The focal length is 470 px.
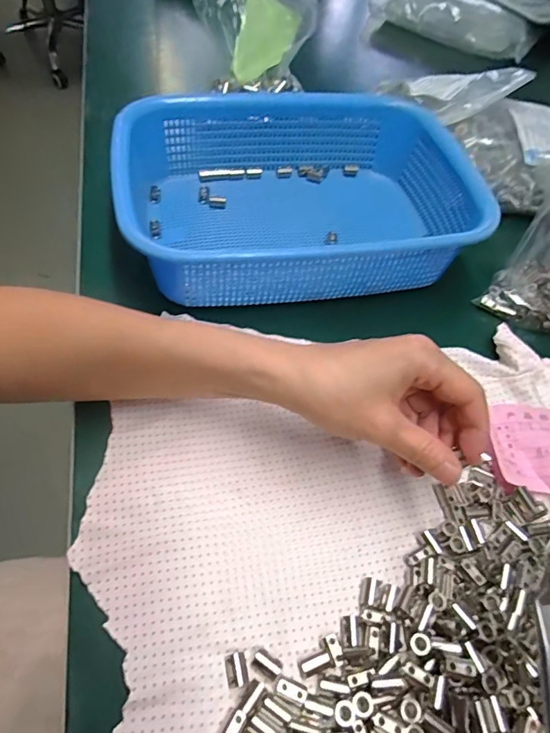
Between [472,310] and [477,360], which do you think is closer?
[477,360]

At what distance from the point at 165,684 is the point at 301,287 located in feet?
0.858

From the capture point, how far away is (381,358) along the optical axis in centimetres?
24.4

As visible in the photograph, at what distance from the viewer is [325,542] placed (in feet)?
0.924

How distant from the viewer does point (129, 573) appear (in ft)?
0.855

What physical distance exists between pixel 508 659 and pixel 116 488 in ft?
0.756

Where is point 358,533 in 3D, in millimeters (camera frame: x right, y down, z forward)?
(50, 101, 286)

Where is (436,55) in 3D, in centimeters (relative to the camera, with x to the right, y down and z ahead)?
(25.4, -49.0, 74.6)

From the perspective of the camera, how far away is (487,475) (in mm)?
306

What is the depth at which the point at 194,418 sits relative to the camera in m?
0.320

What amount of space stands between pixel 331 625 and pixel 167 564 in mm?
96

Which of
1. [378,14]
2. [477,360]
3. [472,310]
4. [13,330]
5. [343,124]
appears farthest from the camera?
[378,14]

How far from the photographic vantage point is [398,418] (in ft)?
0.791

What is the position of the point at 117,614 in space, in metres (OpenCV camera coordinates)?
(-0.083, 0.130, 0.249)

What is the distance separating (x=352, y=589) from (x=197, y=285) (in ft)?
0.731

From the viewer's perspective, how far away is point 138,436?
12.05 inches

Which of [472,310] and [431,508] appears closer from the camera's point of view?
[431,508]

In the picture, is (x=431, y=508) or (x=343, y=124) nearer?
(x=431, y=508)

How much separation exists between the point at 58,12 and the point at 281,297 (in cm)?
250.4

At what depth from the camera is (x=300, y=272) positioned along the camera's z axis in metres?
0.345

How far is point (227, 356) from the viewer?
24.8 cm

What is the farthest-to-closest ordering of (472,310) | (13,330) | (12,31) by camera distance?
(12,31) → (472,310) → (13,330)

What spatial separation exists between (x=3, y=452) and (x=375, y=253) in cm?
98.9
